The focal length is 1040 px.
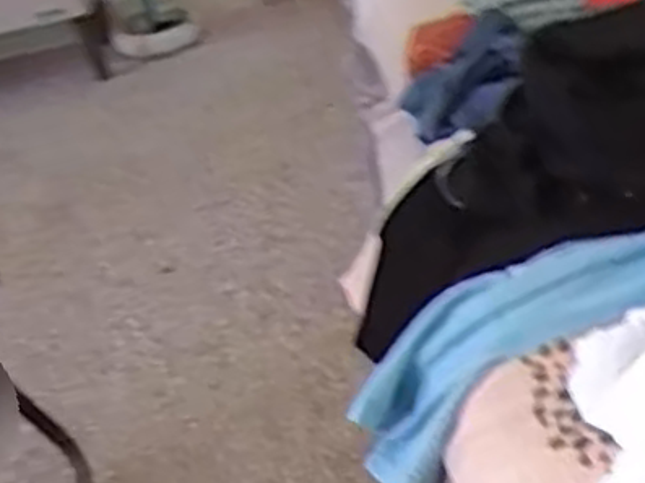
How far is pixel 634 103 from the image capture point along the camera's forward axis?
30.80 inches

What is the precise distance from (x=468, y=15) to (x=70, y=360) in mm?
802

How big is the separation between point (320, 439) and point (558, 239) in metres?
0.62

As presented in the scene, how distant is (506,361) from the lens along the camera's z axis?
72.8 cm

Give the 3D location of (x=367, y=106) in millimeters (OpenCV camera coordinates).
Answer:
(51, -150, 1173)

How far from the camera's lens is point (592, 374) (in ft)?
2.12

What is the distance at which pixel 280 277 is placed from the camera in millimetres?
1736

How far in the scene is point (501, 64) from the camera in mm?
989

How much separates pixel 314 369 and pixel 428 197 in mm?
584

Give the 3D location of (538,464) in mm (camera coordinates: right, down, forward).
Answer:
(138, 142, 652)

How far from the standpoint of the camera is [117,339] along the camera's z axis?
1571 millimetres

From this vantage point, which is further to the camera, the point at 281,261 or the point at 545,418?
the point at 281,261

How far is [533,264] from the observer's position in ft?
2.57

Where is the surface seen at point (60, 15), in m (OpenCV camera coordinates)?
(-0.587, -0.507, 2.426)

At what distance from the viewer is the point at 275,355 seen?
149.4cm

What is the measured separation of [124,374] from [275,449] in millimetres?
285

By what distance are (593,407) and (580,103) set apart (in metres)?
0.27

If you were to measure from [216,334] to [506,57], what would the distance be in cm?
73.0

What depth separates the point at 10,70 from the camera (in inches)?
98.77
